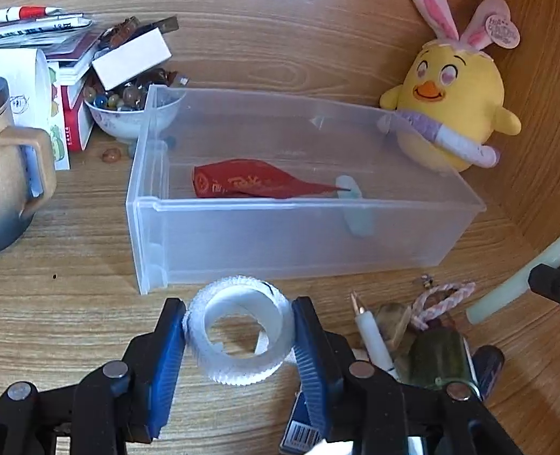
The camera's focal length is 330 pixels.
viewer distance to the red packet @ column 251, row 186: 22.6 cm
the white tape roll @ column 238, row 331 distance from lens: 19.6 cm
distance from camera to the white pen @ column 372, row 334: 18.3 cm
